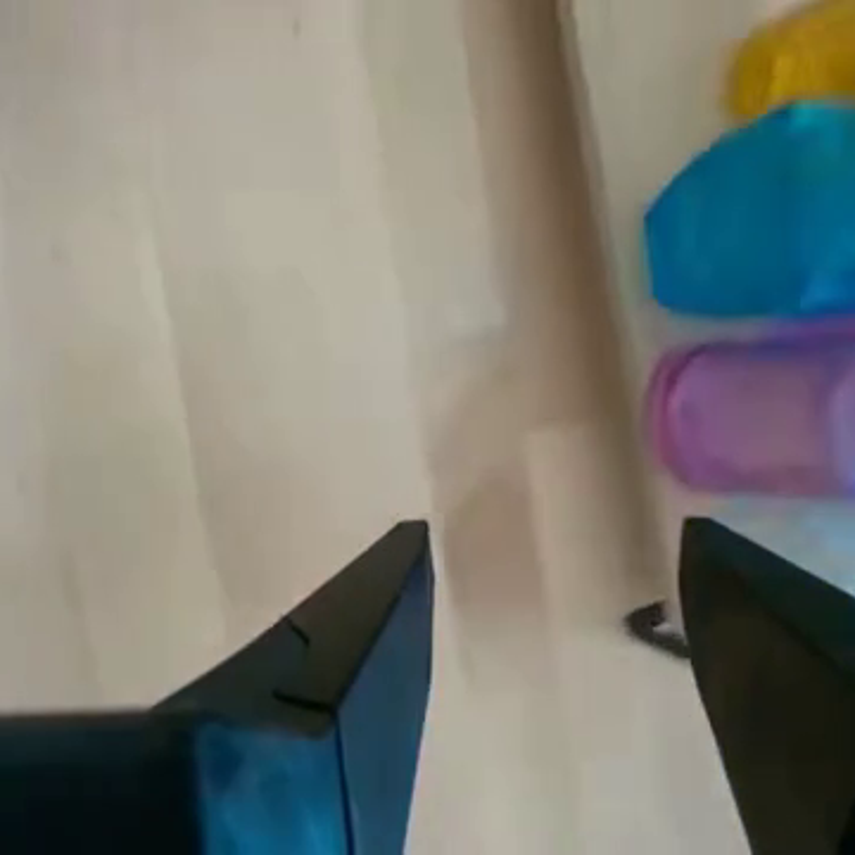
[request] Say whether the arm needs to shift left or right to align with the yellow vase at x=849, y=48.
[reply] Right
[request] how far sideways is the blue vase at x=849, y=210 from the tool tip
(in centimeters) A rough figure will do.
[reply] 10 cm to the right
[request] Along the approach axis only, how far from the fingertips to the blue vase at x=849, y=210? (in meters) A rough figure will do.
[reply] Approximately 0.15 m
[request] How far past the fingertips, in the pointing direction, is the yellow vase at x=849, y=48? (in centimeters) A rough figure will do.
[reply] Approximately 27 cm
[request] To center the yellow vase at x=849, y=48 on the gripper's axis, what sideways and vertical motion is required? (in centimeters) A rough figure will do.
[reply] 15 cm to the right and 9 cm up
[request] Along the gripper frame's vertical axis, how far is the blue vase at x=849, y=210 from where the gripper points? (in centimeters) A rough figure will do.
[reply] 4 cm up
